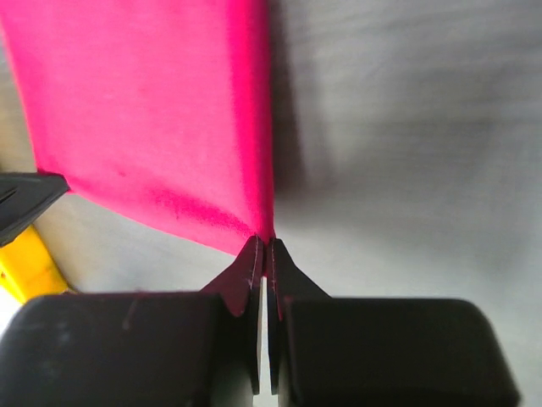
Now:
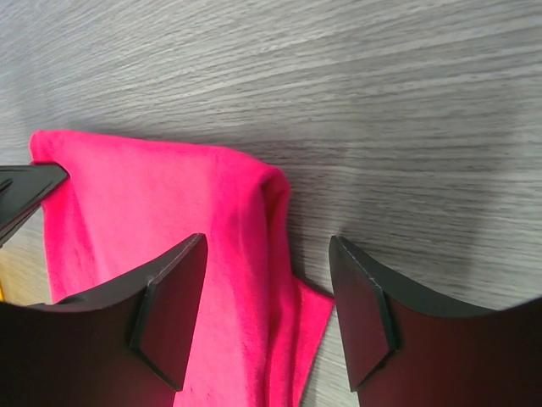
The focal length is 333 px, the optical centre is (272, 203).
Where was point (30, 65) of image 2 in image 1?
out of view
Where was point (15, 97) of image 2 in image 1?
out of view
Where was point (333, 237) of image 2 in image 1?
moved
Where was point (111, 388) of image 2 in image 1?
on the gripper
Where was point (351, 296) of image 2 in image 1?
on the gripper
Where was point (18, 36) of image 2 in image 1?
out of view
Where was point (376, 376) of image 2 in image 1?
on the gripper
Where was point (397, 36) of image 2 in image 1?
out of view
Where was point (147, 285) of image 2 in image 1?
on the gripper
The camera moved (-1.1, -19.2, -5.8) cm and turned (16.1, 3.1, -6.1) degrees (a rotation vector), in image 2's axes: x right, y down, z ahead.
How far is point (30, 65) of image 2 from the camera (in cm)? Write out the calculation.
Same point in image 1: out of view, so can't triangulate
Depth by eye ~ 29.6 cm
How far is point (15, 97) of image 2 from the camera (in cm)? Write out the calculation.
Same point in image 1: out of view, so can't triangulate
Depth by eye ~ 32.9 cm
